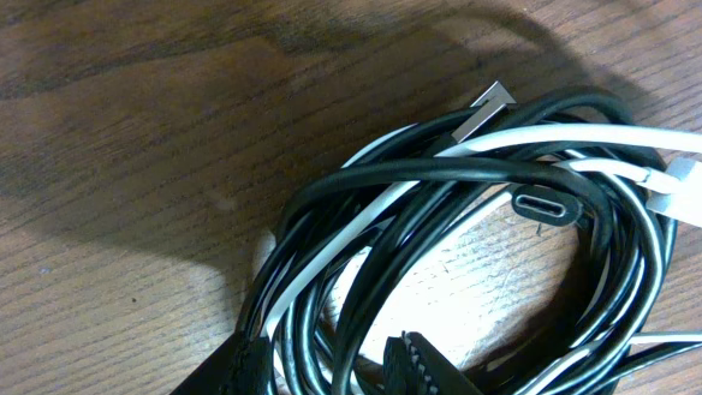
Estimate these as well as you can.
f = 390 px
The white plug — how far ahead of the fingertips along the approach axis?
Approx. 1.2 cm.
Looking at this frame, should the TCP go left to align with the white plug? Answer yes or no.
No.
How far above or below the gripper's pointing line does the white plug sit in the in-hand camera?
Up 3.5 cm.
